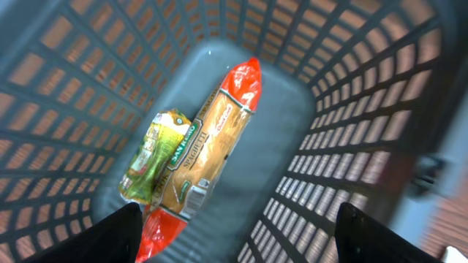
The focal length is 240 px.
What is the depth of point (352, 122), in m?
0.246
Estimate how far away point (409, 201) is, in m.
0.131
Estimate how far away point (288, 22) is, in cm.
29.1
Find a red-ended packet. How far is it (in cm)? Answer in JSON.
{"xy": [195, 164], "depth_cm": 32.4}
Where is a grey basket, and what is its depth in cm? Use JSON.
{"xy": [110, 61], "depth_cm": 24.9}
